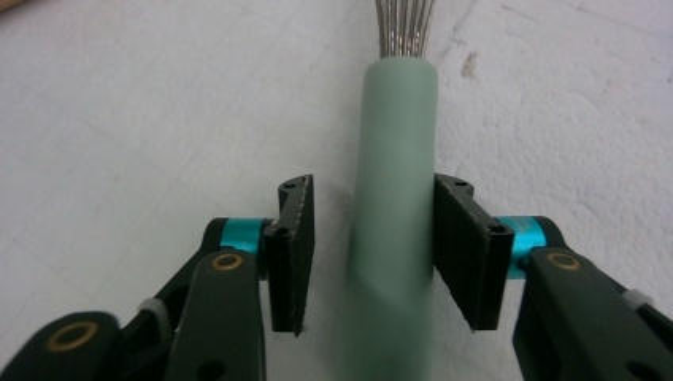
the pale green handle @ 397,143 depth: 0.087 m.
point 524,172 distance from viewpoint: 0.104 m.
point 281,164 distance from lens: 0.115 m.
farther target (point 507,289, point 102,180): Point 102,180.
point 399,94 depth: 0.090 m.
